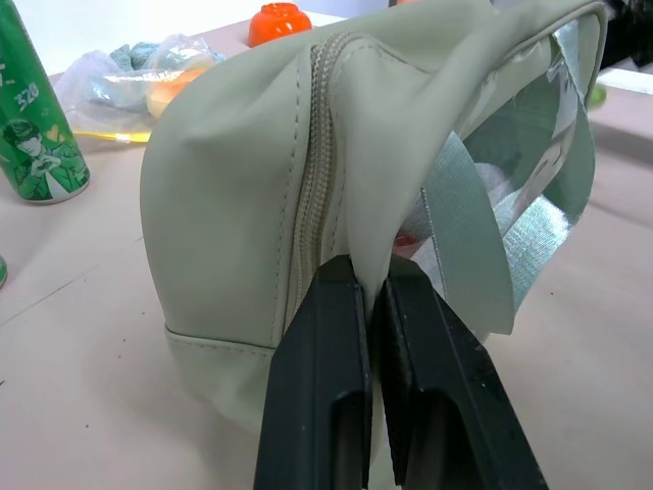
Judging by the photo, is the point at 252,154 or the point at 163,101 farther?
the point at 163,101

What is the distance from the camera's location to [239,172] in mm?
103

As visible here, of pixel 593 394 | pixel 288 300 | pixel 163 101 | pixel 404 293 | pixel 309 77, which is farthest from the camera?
pixel 163 101

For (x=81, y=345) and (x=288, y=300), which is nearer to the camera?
(x=288, y=300)

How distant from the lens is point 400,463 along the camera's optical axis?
0.068 m

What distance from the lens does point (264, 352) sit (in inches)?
4.85

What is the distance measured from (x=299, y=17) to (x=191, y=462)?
638 mm

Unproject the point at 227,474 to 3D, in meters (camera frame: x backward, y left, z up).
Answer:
(-0.169, 0.042, -0.097)

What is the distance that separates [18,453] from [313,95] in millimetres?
198

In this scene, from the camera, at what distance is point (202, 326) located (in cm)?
12.6

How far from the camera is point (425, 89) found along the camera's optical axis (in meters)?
0.088

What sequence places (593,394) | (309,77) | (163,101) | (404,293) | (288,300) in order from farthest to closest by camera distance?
(163,101) → (593,394) → (288,300) → (309,77) → (404,293)

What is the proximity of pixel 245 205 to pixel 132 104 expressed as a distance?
365 mm

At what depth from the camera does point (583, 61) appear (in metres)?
0.145

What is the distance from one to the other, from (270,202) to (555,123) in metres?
0.113

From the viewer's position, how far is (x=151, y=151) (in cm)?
11.1

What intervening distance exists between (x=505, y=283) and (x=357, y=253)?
2.43 inches

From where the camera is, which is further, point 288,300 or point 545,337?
point 545,337

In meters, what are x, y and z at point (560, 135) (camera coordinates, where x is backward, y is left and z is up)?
(-0.150, -0.087, 0.041)

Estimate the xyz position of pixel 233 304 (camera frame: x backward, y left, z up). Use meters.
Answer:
(-0.120, 0.028, -0.017)

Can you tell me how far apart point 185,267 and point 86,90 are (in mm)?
381

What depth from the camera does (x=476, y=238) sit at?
4.32 inches

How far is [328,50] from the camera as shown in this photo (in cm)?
9.5
